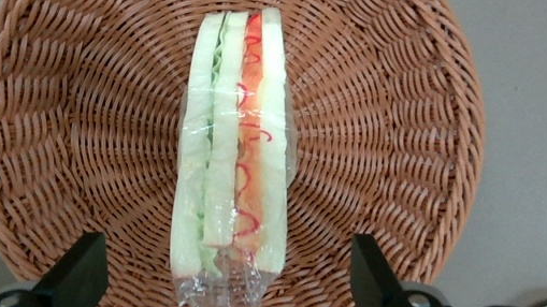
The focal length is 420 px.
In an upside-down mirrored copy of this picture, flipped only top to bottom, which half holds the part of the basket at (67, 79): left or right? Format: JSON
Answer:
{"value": "left"}
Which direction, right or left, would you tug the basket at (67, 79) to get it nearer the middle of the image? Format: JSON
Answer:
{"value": "right"}
